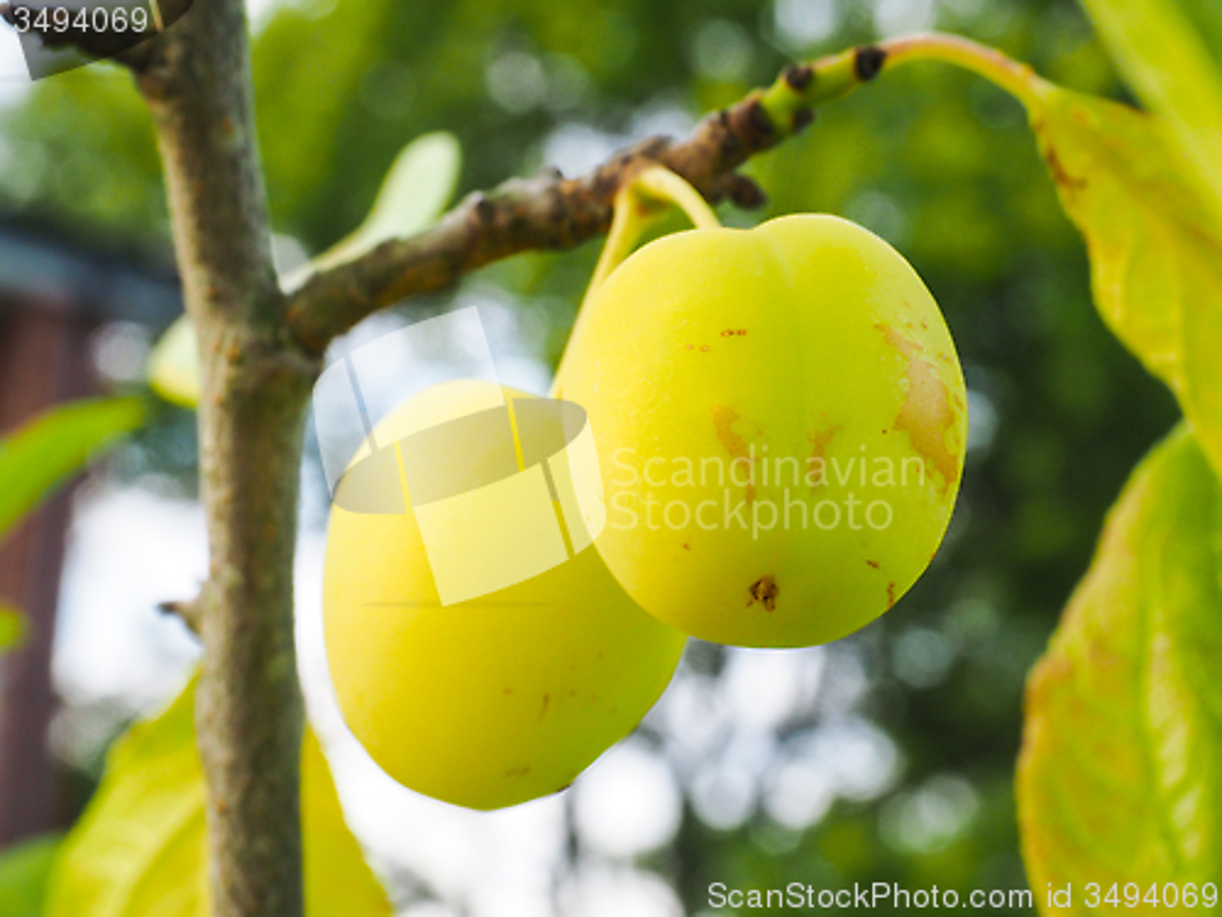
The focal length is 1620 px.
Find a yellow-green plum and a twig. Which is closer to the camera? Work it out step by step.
Yellow-green plum: pixel (771, 426), depth ≈ 13.2 cm
Twig: pixel (590, 196), depth ≈ 16.6 cm
Compare the depths: 13.2 < 16.6
Closer: yellow-green plum
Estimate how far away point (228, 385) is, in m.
0.170
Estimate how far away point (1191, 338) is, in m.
0.148
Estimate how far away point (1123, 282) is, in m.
0.156
